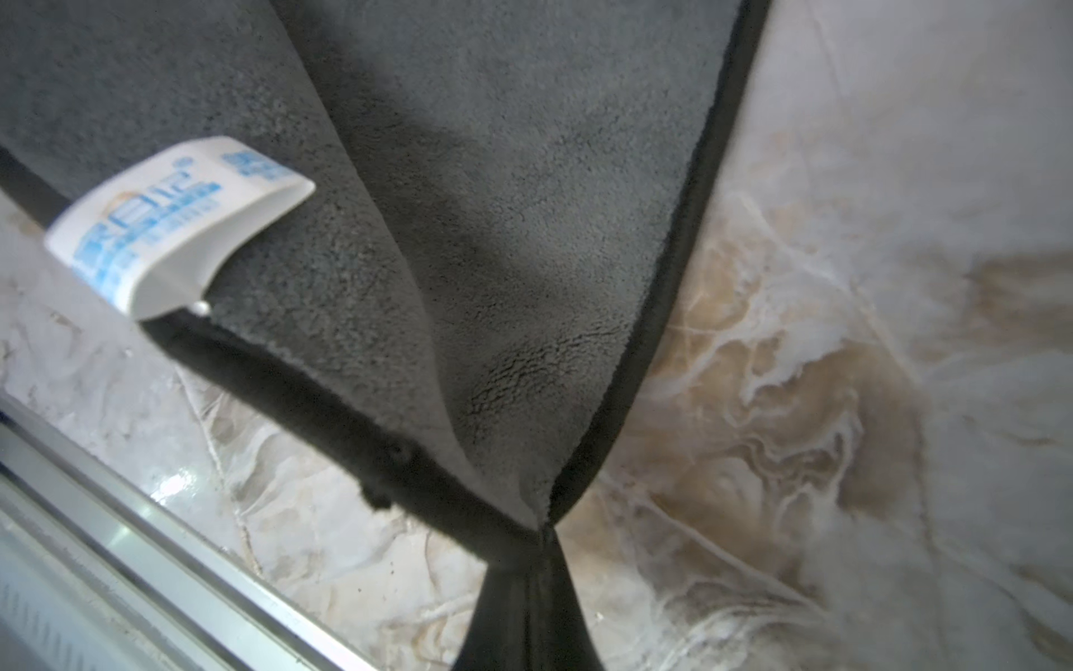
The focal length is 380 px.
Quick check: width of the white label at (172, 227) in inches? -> Something like 1.0 inches.
